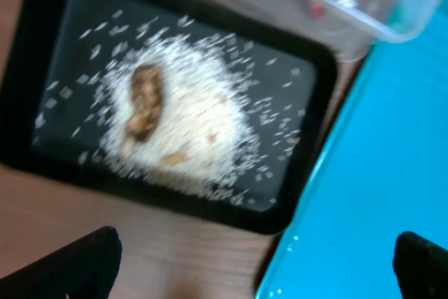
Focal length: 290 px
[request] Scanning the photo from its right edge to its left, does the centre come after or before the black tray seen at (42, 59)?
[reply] Before
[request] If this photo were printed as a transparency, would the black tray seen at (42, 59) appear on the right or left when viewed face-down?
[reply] Right
